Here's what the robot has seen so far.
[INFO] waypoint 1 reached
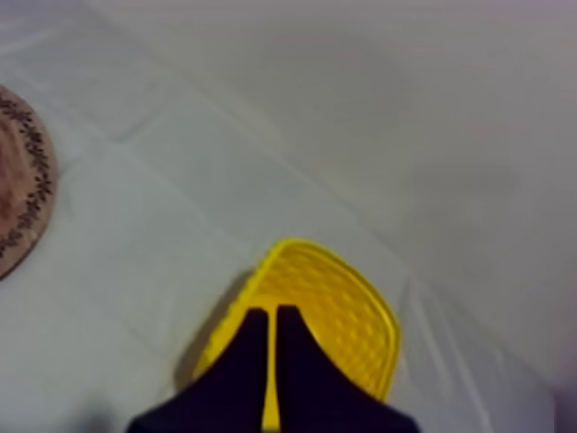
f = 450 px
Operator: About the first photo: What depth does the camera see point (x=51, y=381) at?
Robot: About 13.3 inches
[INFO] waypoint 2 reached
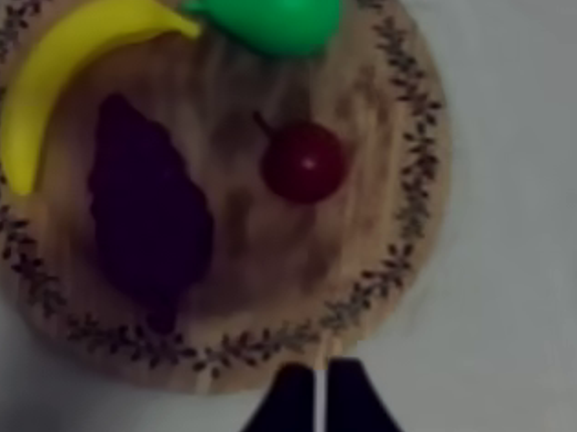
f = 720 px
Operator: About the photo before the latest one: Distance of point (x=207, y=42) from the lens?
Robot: About 24.0 inches
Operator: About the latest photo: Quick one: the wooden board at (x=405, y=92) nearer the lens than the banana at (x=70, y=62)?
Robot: No
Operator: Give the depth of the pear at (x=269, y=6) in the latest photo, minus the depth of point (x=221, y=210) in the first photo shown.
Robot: -6.5 inches
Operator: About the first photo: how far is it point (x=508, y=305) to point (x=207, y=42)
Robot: About 25.2 inches
